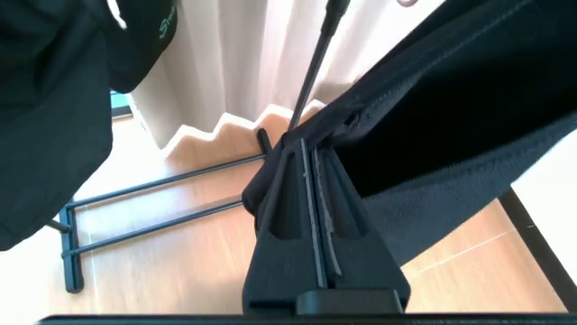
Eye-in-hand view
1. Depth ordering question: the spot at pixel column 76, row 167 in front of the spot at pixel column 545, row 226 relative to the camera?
Yep
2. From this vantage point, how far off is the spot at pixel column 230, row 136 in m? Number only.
1.278
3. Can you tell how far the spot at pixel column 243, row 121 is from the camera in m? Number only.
1.286
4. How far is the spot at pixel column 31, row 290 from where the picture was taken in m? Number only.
0.917
